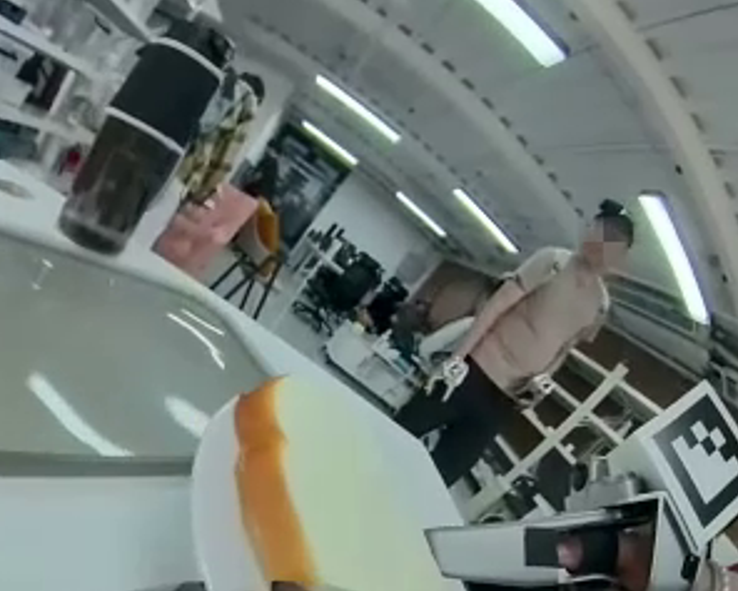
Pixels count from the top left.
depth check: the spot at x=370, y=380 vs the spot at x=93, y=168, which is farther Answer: spot at x=370, y=380
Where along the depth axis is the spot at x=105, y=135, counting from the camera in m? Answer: 0.32
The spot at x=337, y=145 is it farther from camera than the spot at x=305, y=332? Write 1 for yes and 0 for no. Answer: 1
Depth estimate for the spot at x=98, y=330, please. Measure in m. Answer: 0.23
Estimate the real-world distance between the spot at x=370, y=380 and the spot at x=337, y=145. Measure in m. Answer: 3.34
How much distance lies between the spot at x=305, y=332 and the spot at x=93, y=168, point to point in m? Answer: 4.18
